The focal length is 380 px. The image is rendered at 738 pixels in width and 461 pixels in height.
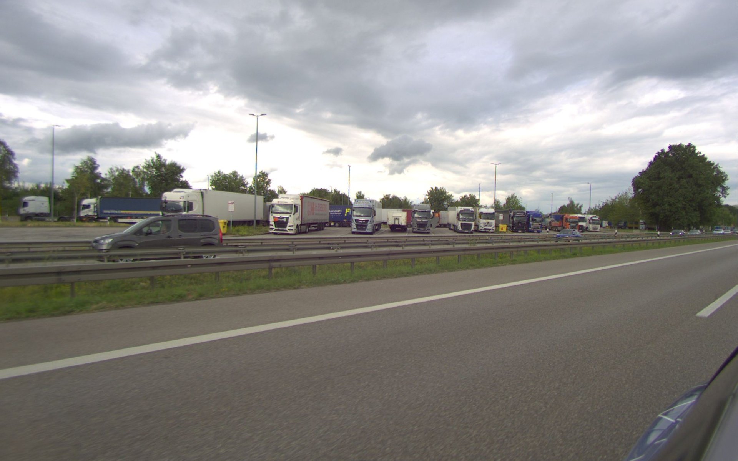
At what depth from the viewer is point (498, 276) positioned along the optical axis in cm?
1125

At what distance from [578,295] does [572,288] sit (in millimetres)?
1028

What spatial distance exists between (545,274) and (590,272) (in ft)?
5.50

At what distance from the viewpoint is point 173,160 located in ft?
243

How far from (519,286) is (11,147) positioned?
5363 centimetres

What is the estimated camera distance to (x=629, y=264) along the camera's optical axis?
15.1m

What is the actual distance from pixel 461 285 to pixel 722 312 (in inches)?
189

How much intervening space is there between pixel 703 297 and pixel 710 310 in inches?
65.4

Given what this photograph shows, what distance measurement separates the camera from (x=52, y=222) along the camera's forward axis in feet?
138

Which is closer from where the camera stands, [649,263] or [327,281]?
[327,281]

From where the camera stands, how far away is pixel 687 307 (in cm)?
708

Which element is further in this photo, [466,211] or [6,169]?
[466,211]

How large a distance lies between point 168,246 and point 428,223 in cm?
4084

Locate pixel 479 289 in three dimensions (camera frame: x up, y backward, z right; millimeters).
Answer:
(-1421, -8885, 2677)

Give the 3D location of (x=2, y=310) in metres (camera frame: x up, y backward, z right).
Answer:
(-1.29, -6.04, -5.72)

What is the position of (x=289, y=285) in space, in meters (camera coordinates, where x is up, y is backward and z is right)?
(-1.37, -9.16, -1.80)

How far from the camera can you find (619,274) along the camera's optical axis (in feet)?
38.5

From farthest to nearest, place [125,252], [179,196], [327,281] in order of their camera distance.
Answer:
[179,196] → [125,252] → [327,281]

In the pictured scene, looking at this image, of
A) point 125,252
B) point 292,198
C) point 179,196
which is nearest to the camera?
point 125,252

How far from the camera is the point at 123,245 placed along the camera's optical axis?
519 inches

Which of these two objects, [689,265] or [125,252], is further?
[689,265]

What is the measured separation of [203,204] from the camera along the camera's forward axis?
34605 mm

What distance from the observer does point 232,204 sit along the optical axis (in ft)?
116
